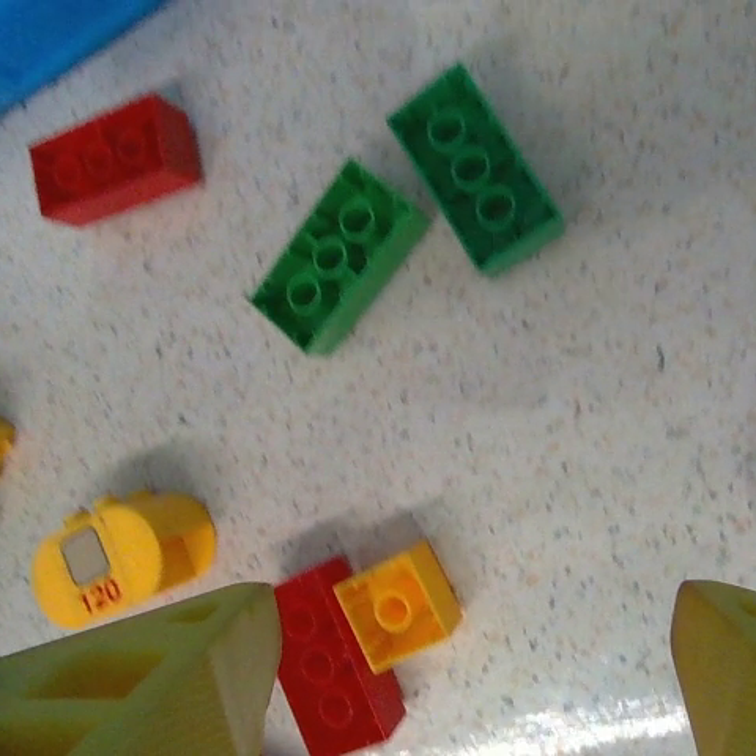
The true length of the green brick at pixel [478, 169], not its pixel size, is 6.6 centimeters.
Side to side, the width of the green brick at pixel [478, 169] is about 3.1 centimeters.
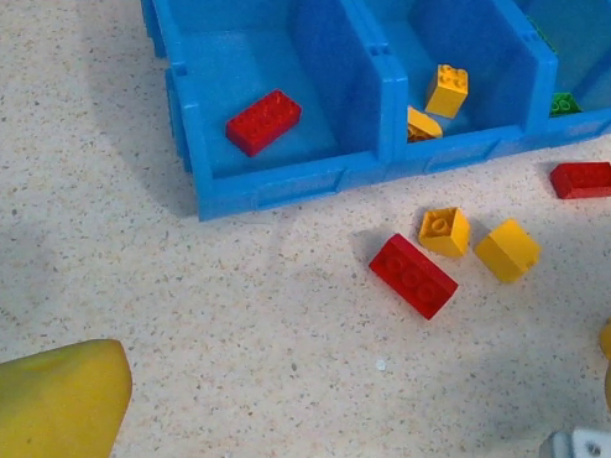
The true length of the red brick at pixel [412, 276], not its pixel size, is 6.4 centimeters.
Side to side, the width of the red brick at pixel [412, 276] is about 3.7 centimeters.
